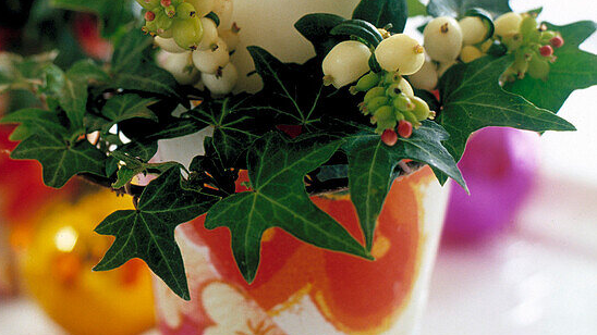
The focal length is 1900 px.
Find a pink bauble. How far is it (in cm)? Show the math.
Location: (491, 183)
Opposite edges: (460, 243), (521, 131)
Apparent size = sqrt((521 - 460)**2 + (243 - 131)**2) = 128 px
Actual size ~ 4.3 cm
Distance = focal length * actual size / apparent size = 1900 * 4.3 / 128 = 63.8 cm
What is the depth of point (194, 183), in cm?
45.6
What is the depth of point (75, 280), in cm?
57.8
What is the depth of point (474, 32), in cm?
47.8
